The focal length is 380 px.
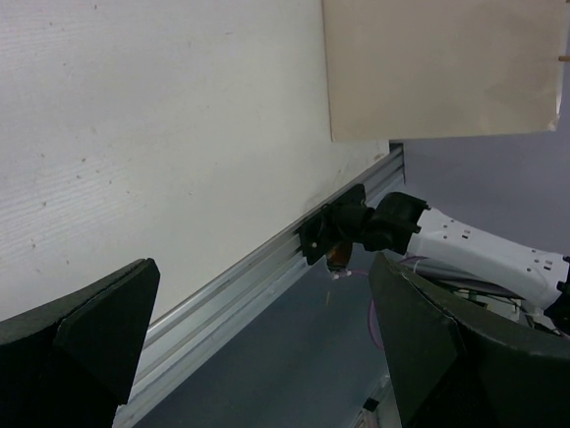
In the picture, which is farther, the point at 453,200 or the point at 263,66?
the point at 453,200

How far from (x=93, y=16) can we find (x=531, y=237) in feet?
2.702

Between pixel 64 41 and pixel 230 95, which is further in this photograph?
pixel 230 95

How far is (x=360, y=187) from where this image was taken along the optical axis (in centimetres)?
71.6

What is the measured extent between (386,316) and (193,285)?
0.353 m

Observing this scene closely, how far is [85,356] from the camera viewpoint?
93 millimetres

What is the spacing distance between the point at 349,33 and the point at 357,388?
0.700 meters

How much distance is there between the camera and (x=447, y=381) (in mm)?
84

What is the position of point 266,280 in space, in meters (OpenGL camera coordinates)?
(-0.026, -0.096, -0.550)

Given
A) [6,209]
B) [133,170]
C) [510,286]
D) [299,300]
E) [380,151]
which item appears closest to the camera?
[6,209]

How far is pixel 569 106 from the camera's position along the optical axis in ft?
2.125

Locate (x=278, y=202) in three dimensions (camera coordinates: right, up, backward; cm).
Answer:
(-0.9, 1.7, -55.6)

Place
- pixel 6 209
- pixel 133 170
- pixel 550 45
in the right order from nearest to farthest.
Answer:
1. pixel 6 209
2. pixel 133 170
3. pixel 550 45

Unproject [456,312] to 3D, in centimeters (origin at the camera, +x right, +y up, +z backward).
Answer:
(4.3, -2.5, -9.6)

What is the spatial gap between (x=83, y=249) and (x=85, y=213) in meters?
0.034

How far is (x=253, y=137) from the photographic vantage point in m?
0.500

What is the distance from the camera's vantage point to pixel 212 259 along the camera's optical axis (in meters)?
0.470

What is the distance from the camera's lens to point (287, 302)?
59.2 centimetres

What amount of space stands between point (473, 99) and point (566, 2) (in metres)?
0.130

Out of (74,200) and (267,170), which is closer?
(74,200)

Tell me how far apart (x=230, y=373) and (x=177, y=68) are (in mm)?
386

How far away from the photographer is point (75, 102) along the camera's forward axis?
326mm

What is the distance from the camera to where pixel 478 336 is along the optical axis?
0.078 metres
